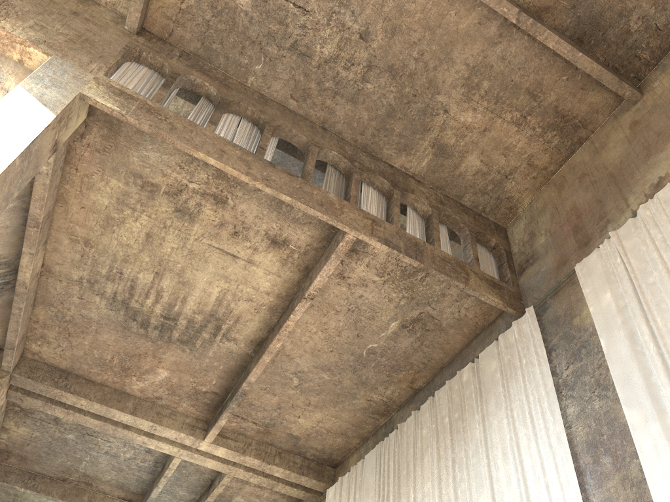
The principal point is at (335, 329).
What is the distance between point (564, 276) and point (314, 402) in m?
6.31

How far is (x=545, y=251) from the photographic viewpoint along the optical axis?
10591mm

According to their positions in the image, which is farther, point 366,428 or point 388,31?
point 366,428

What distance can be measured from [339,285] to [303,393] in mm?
3424

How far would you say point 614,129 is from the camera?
33.4 ft

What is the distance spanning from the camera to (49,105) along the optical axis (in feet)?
24.8

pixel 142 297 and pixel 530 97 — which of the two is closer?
pixel 530 97

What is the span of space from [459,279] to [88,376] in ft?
29.2

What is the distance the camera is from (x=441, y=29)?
9.66 m

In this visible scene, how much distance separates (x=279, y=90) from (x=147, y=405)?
310 inches

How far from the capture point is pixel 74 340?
12.6 metres

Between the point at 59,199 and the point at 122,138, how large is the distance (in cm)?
187

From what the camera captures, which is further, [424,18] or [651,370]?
[424,18]

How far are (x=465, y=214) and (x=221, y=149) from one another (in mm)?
5260

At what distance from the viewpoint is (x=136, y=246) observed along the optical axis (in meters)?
10.6

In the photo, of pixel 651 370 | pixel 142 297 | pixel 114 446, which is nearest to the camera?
pixel 651 370

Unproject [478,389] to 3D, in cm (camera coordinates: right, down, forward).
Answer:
(260, 110, 1042)

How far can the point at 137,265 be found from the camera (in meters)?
10.9

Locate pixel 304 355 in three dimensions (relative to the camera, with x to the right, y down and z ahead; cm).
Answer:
(-65, 57, 1235)

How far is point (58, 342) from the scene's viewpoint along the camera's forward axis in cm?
1271

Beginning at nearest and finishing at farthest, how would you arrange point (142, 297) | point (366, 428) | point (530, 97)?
point (530, 97), point (142, 297), point (366, 428)

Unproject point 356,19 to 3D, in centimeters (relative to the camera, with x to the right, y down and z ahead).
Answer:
(37, -520, 966)

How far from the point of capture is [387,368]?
12.4 meters
